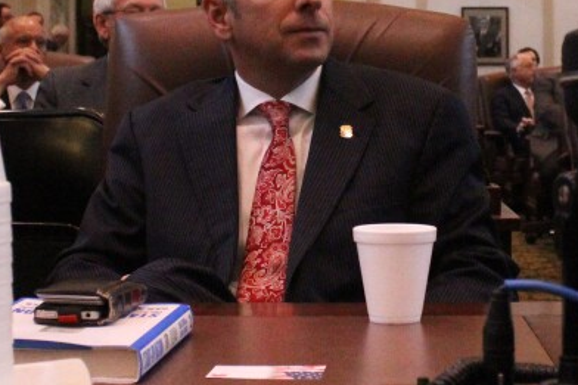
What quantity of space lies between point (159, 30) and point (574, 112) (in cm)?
170

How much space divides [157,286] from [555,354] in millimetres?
731

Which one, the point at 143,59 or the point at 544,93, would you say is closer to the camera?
the point at 143,59

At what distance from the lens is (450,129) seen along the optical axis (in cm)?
205

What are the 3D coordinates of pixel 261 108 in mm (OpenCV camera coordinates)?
(-47, -144, 2132)

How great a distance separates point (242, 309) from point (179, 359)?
334mm

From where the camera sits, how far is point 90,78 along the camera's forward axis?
13.0 ft

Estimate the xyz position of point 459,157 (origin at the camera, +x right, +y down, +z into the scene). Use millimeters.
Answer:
(277, -58, 2029)

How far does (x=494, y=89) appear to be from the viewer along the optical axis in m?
9.36

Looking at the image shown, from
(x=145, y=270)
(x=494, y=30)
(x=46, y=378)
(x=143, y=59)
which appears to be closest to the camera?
(x=46, y=378)

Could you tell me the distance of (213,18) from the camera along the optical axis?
88.4 inches

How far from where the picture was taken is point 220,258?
76.7 inches

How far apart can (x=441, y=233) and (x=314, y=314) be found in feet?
1.93

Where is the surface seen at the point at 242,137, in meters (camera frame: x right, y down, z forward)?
(-0.08, -0.09, 2.12)

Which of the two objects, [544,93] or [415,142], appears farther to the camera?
[544,93]

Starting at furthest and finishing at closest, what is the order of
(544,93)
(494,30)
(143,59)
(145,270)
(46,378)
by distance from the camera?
(494,30), (544,93), (143,59), (145,270), (46,378)

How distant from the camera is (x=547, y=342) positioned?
1.16m

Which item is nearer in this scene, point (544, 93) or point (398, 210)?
point (398, 210)

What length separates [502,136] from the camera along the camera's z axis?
890 centimetres

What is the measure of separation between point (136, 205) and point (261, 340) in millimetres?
874

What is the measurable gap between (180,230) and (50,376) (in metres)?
1.04

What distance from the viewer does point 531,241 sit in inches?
312

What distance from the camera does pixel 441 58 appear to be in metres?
2.30
